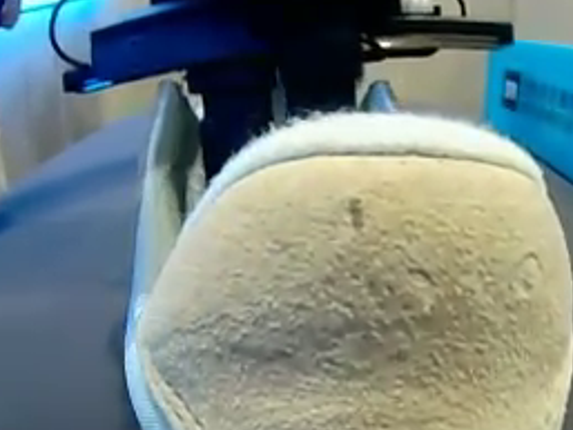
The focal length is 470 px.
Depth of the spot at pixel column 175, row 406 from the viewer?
About 61 mm.
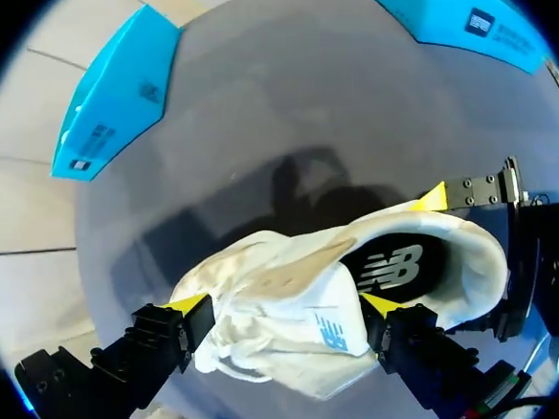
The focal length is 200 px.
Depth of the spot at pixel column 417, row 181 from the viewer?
About 161 mm.
